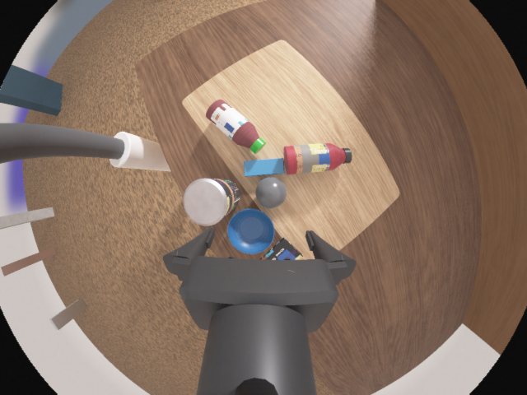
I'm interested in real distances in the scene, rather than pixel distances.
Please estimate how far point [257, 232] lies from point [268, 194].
10 centimeters

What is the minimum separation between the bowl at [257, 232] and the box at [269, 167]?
6 centimeters

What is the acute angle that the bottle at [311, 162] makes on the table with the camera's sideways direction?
7°

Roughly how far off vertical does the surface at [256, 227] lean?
90°

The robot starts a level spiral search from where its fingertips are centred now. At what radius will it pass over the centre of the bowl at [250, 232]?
5 centimeters

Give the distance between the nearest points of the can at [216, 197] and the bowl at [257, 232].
1 centimeter

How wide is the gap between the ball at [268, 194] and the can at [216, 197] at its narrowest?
3 centimeters

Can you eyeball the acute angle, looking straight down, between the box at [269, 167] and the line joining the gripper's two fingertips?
6°

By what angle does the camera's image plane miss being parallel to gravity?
85°

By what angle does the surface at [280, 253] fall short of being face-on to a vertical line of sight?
0°

